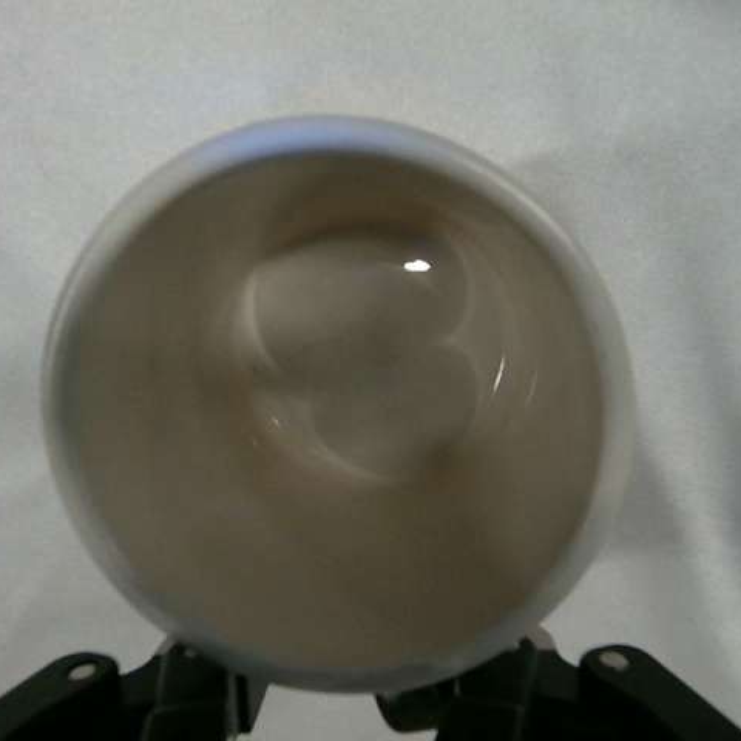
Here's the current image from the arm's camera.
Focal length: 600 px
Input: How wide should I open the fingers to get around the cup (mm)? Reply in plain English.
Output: Approximately 162 millimetres.
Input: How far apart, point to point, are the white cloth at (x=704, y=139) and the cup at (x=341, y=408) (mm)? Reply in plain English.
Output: Best guess: 136 millimetres.
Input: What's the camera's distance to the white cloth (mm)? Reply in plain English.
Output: That's 179 millimetres.
